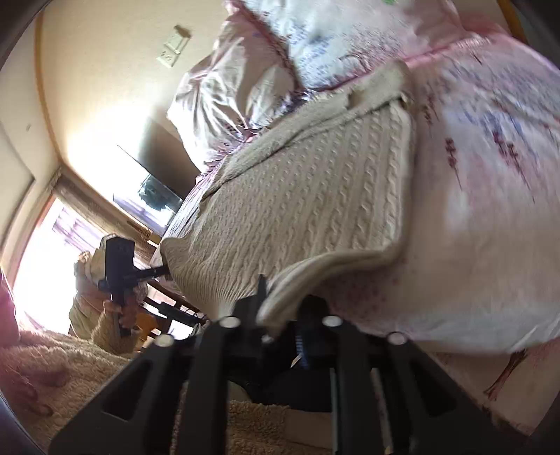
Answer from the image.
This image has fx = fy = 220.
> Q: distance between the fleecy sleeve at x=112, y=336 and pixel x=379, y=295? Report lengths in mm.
511 millimetres
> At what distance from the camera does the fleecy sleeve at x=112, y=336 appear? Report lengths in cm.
31.8 centimetres
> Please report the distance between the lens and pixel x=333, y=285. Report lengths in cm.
14.6 centimetres
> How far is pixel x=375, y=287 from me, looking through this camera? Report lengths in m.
0.124 metres
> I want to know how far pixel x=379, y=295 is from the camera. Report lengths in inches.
4.7 inches
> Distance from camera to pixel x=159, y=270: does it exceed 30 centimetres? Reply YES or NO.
YES
